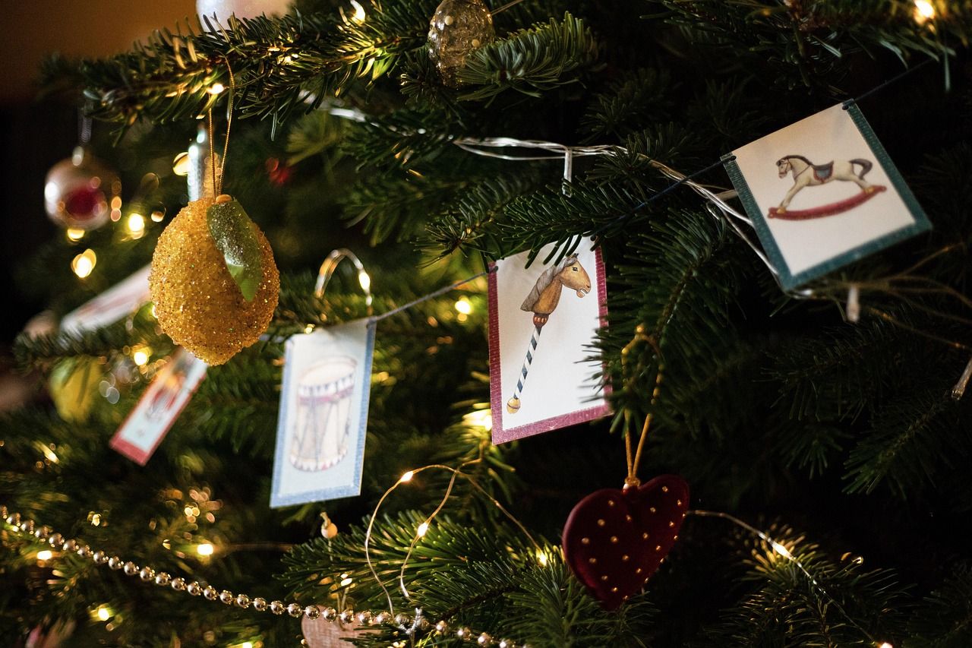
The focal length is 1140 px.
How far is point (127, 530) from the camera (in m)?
0.67
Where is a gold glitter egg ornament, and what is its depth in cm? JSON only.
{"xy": [213, 279], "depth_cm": 54.0}
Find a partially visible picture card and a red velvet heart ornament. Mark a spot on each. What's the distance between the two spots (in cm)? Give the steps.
Partially visible picture card: at (545, 342), depth ≈ 53.7 cm
Red velvet heart ornament: at (624, 536), depth ≈ 49.5 cm
Offset across the image ≈ 8.9 cm
Depth offset = 53.7 − 49.5 = 4.2 cm
Distance = √(offset across the image² + depth offset²) = √(8.9² + 4.2²) = 9.8 cm
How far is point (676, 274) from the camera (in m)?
0.48
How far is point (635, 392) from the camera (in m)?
0.44
